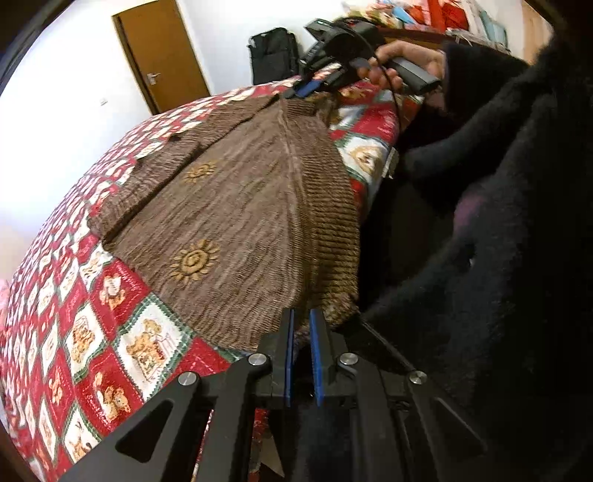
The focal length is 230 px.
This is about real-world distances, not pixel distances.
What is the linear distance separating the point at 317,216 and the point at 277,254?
44mm

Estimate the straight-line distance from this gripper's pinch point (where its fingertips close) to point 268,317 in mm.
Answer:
33

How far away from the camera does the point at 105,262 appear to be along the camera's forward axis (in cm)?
23.2

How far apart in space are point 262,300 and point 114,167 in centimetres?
72.8

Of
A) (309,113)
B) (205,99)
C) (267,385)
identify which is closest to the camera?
(267,385)

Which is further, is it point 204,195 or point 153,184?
point 153,184

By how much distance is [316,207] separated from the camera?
18.5 cm

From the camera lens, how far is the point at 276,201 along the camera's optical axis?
0.220m

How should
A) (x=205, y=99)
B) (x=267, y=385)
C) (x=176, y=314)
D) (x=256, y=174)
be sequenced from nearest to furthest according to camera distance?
(x=267, y=385) < (x=176, y=314) < (x=256, y=174) < (x=205, y=99)

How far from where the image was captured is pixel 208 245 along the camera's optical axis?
0.715ft

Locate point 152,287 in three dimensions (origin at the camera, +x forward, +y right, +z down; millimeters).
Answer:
(207, -157, 35)

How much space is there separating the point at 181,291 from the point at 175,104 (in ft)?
9.294

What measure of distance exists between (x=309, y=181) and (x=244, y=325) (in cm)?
13.4

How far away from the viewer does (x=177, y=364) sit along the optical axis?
0.153 meters

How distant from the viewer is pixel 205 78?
82.60 inches

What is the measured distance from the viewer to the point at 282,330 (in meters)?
0.097

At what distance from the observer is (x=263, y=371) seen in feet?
0.242

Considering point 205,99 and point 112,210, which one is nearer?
point 112,210

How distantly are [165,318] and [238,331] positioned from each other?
0.090m

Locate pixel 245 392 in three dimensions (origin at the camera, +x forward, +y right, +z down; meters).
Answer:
(0.061, -0.017, 0.043)

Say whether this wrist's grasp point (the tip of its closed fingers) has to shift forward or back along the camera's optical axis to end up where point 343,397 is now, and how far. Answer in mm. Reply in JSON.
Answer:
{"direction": "back", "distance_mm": 65}

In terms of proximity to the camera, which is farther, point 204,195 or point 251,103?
point 251,103

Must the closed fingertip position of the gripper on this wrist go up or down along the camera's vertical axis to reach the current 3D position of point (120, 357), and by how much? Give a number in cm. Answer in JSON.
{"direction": "down", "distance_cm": 6.6}

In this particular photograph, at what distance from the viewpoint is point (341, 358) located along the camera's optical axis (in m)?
0.078

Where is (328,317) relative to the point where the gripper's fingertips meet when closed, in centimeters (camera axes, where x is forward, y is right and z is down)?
(2.9, 2.2, 1.0)

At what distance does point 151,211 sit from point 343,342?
307 millimetres

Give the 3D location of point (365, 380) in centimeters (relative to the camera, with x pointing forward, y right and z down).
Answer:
(6.6, 2.3, 4.2)
